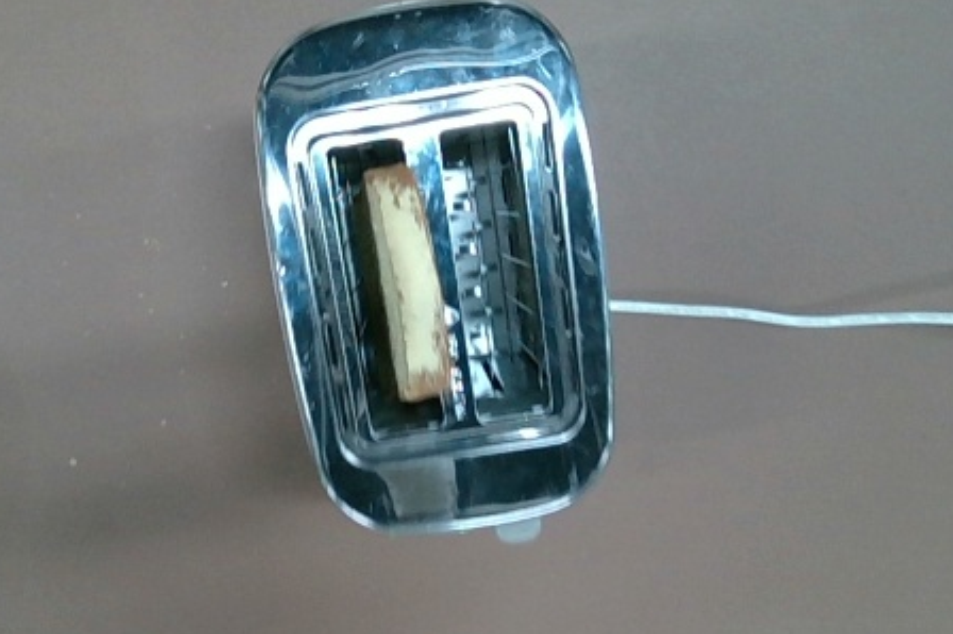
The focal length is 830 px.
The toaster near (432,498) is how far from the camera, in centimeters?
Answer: Relative to the camera, the toaster near (432,498) sits at a depth of 40.4 cm.
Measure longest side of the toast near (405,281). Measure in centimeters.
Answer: Measured along its longest side, the toast near (405,281) is about 10.7 cm.
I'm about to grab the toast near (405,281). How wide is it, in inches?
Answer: The toast near (405,281) measures 1.0 in across.
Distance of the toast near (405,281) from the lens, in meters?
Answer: Along the camera's viewing axis, the toast near (405,281) is 0.368 m out.
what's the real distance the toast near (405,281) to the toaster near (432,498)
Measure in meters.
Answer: In the real scene, the toast near (405,281) and the toaster near (432,498) are separated by 0.109 m, point to point.
